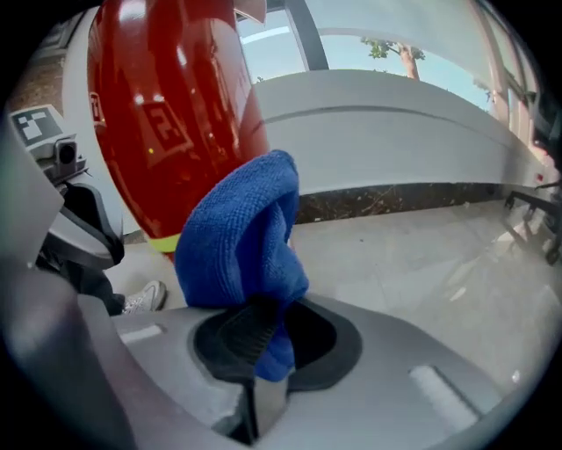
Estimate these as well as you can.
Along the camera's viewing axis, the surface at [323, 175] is 31.9 centimeters out.
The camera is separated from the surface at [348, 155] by 28.1 centimeters.
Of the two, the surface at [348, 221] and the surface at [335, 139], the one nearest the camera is the surface at [335, 139].
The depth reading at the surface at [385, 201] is 31.8 centimeters.
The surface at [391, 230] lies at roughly 27.8 centimeters from the camera.
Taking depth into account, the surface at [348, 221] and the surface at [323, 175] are 14.6 centimeters apart.
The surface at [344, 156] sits 28.4 centimeters from the camera.
